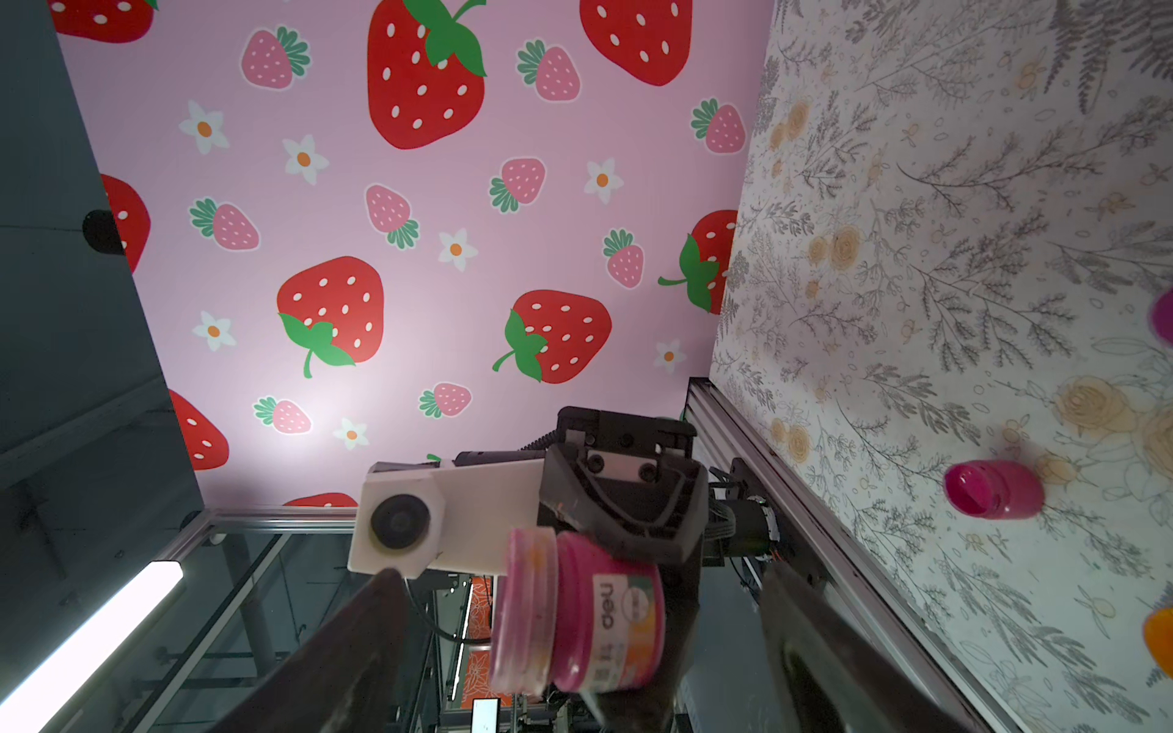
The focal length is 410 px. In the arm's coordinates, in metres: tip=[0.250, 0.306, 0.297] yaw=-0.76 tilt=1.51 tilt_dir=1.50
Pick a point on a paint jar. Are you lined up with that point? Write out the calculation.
Paint jar: at (580, 604)
Where the gripper would land if lowered straight down: (585, 594)
Gap right in the image ≈ 0.006 m
Gap up in the image ≈ -0.002 m
Image right, in the arm's axes = (cos(yaw), sin(yaw)) = (cos(-0.76), sin(-0.76)) = (0.725, -0.689)
Image up, in the arm's axes = (-sin(yaw), cos(yaw)) = (0.689, 0.725)
Move = gap right · image right + gap up · image up = 0.006 · (0.725, -0.689) + (-0.002) · (0.689, 0.725) = (0.003, -0.006) m
New position = tip + move = (0.250, 0.306) + (0.003, -0.006) = (0.253, 0.300) m
Distance to move = √(0.003² + (-0.006)²) = 0.007 m
Lined up (within 0.02 m)? 0.007 < 0.02, so yes
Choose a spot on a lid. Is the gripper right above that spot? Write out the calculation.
Lid: at (527, 604)
Where the gripper would land if lowered straight down: (585, 594)
Gap right in the image ≈ 0.006 m (as if seen from straight overhead; perspective puts the point's pixel left of the landing spot)
Gap up in the image ≈ -0.001 m
Image right, in the arm's axes = (cos(yaw), sin(yaw)) = (cos(-0.76), sin(-0.76)) = (0.725, -0.689)
Image up, in the arm's axes = (-sin(yaw), cos(yaw)) = (0.689, 0.725)
Move = gap right · image right + gap up · image up = 0.006 · (0.725, -0.689) + (-0.001) · (0.689, 0.725) = (0.004, -0.005) m
New position = tip + move = (0.250, 0.306) + (0.004, -0.005) = (0.254, 0.301) m
Distance to move = √(0.004² + (-0.005)²) = 0.006 m
Lined up (within 0.02 m)? 0.006 < 0.02, so yes
